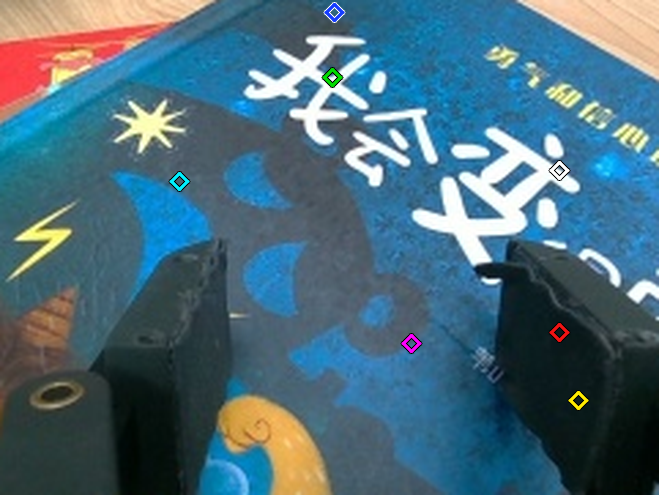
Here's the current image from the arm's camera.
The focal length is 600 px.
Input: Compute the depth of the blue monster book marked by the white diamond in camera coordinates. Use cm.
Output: 13 cm
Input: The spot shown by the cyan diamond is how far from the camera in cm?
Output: 13 cm
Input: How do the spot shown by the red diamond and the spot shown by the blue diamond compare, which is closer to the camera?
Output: The spot shown by the red diamond
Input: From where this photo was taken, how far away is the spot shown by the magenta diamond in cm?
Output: 11 cm
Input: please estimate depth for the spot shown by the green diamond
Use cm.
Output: 15 cm
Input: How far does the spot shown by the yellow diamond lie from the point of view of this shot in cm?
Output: 7 cm
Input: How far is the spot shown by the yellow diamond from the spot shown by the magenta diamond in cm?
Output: 4 cm
